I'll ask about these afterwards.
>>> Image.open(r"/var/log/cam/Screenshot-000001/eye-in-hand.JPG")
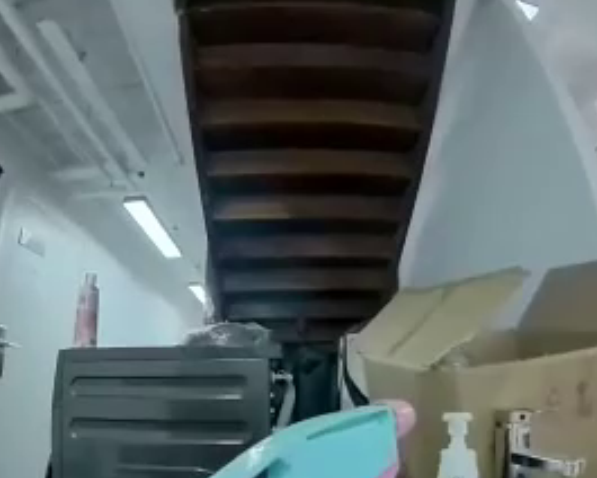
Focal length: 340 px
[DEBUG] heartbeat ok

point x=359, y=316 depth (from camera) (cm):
237
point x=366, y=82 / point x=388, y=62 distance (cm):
15
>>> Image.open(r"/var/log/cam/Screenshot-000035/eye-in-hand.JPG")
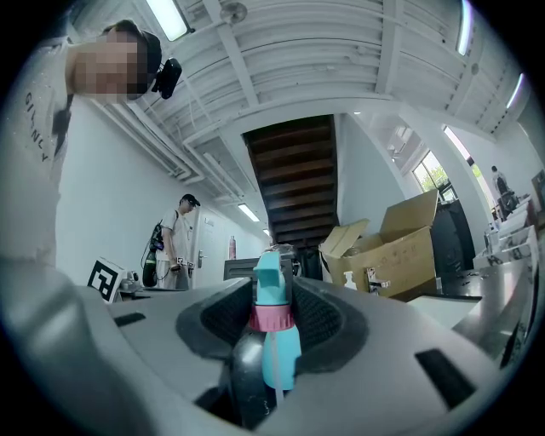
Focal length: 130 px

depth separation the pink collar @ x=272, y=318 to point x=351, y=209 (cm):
166
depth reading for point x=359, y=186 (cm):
140
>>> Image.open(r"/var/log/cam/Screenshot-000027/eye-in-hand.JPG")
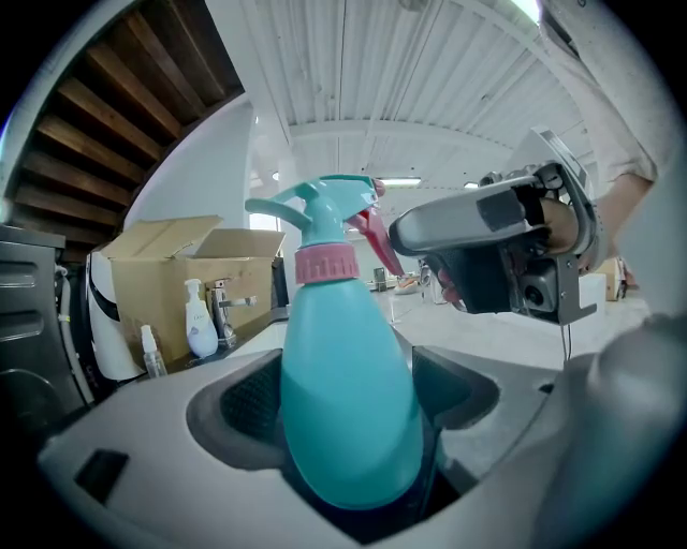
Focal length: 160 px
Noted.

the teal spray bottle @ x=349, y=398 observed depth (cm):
7
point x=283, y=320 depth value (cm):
61
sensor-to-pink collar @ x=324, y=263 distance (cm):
9
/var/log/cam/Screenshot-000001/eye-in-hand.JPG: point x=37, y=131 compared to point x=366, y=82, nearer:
point x=366, y=82
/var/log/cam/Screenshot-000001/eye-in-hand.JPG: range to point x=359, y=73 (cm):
168
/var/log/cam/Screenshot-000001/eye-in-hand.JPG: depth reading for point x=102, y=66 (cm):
177
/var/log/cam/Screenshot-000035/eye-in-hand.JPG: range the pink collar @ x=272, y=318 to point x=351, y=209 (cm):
204
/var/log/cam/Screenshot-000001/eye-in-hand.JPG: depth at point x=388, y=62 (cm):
166
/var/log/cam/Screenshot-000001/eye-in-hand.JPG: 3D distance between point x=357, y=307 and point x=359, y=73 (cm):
148
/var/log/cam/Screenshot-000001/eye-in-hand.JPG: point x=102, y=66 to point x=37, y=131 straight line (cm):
73
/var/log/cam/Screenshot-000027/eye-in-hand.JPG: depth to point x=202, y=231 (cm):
38
